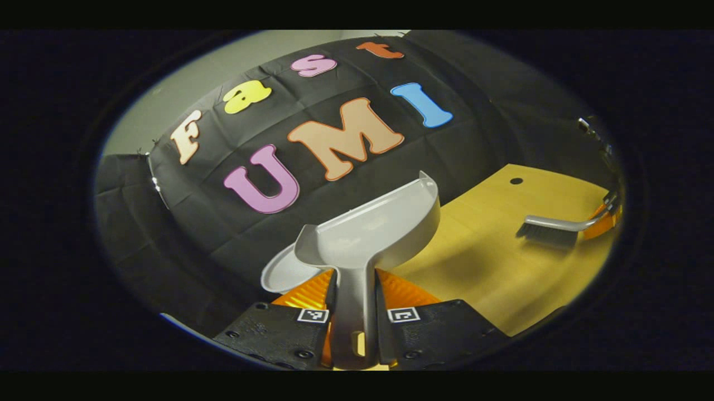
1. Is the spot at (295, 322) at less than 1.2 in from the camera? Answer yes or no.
no
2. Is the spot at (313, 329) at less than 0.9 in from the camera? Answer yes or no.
no
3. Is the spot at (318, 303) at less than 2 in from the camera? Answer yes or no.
no
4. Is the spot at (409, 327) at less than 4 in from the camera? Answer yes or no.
yes
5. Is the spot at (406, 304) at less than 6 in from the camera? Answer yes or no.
yes
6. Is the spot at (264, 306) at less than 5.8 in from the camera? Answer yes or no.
yes
